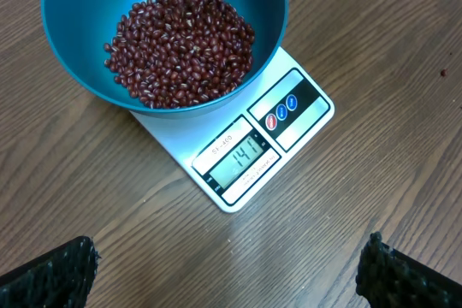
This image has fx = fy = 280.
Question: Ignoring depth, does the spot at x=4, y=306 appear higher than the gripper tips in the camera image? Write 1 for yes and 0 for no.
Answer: 0.

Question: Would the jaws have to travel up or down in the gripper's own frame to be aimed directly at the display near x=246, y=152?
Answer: You'd move down.

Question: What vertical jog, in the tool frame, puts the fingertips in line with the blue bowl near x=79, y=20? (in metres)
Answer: Shift 0.072 metres up.

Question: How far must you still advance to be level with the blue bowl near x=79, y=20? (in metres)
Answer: Still 0.167 metres.

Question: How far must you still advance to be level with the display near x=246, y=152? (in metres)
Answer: Still 0.164 metres.

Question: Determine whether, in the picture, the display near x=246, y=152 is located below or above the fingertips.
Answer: In the picture, the display near x=246, y=152 is above the fingertips.

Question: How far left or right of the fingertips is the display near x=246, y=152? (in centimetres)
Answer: It's 1.4 centimetres right.

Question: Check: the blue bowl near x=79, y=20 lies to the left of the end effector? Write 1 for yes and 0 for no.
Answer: 1

